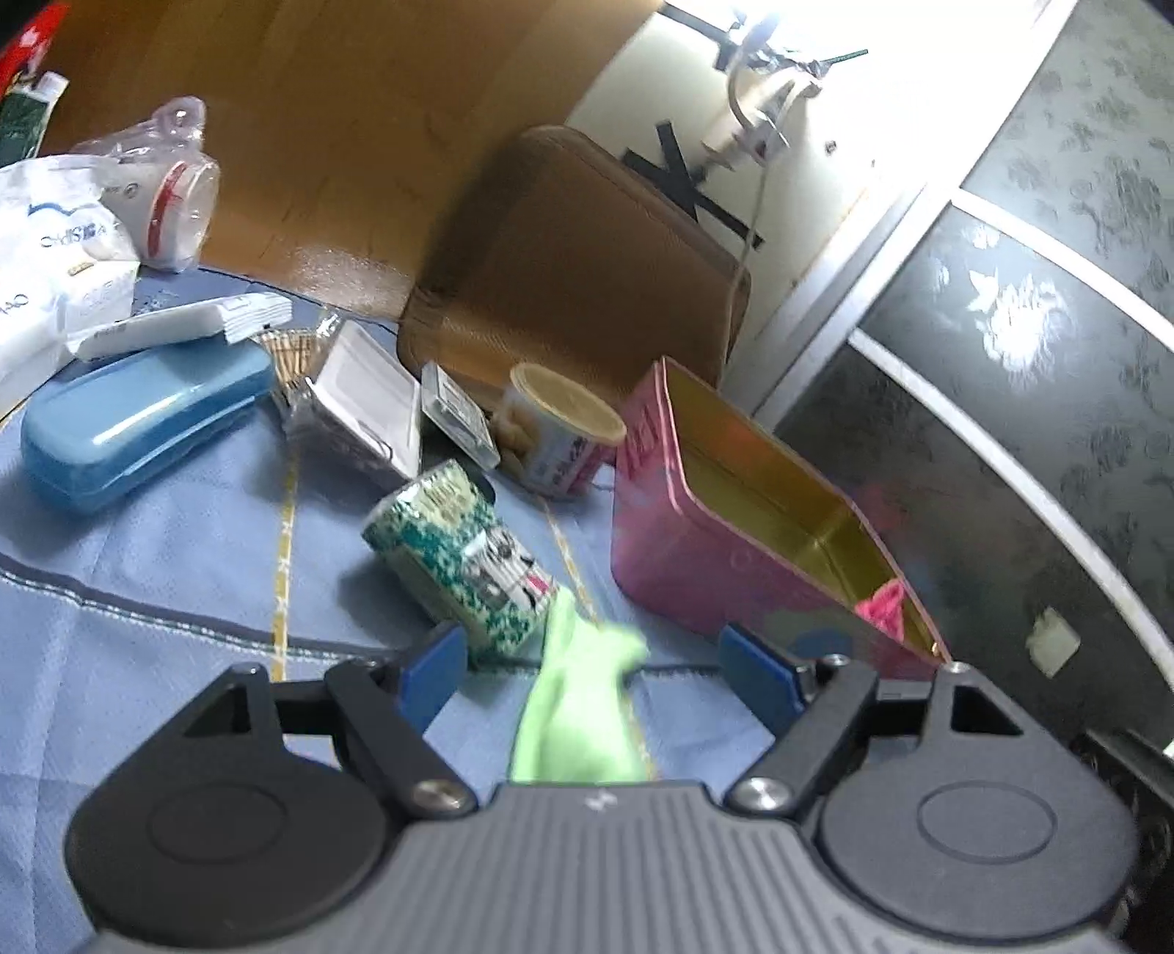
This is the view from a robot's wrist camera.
Suppose the image is cut in two down the middle and only the right piece is saved. Is the part of the blue case seen at <140, 423> in the saved piece?
No.
Which way, left or right, should you tell someone standing behind the camera and facing the same way to turn so the blue case seen at <140, 423> is straight ahead?
Left.
